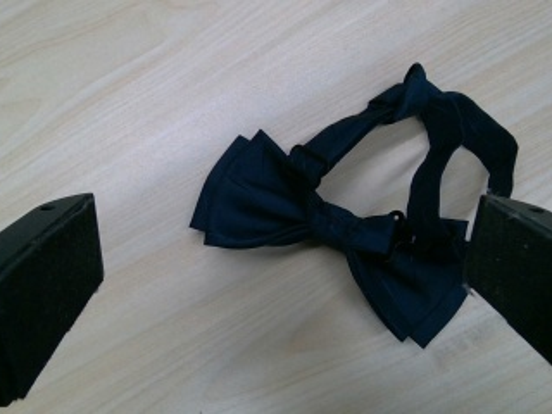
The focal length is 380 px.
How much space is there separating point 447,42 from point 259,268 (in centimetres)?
13.7

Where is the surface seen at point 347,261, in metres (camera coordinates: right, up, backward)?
(0.031, -0.024, -0.167)

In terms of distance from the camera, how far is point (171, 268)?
172 mm

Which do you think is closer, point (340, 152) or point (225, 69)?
point (340, 152)

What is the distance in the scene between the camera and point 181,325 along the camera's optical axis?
16.8 cm

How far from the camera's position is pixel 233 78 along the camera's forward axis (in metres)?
0.184

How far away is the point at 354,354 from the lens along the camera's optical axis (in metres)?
0.162

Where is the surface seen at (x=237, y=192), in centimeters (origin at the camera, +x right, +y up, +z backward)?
(-1.7, 0.6, -16.4)

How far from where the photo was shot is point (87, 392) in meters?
0.166

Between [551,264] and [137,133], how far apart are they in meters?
0.170

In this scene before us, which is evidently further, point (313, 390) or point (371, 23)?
point (371, 23)

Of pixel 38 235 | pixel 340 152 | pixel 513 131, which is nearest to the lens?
pixel 38 235

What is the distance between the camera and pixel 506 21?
0.179 metres

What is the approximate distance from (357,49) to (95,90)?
133 millimetres

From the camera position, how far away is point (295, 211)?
6.18 inches

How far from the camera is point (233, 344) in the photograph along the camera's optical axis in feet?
0.542

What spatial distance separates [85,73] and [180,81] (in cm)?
5.2

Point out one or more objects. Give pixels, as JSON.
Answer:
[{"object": "dark navy bow tie", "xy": [271, 202]}]
